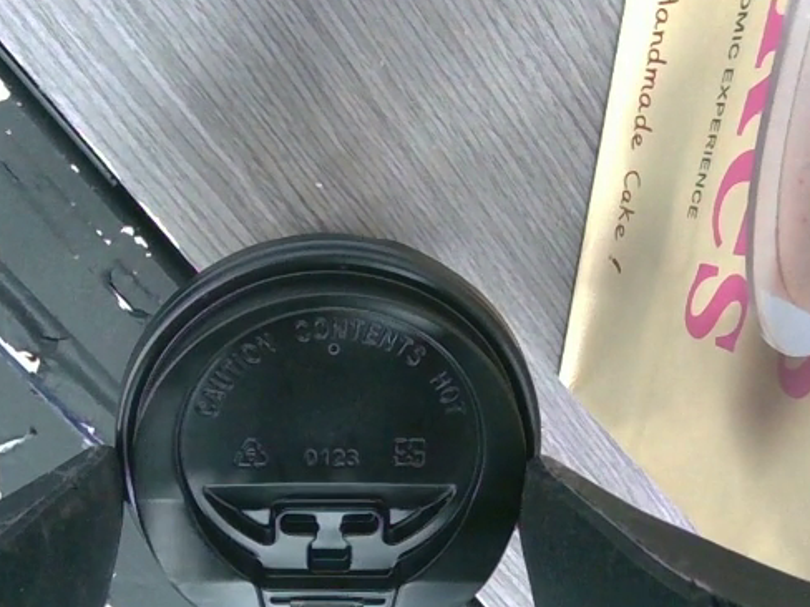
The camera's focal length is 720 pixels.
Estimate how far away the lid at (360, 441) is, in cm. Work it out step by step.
Actual span ~ 8.2 cm
Endpoints: (120, 441), (536, 441)
Span in pixels = 536 - 120 = 416 px
Distance from the camera = focal length * actual span / span in pixels = 720 * 8.2 / 416 = 14.2 cm
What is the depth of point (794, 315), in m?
0.140
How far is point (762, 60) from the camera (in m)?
0.152
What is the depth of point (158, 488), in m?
0.141
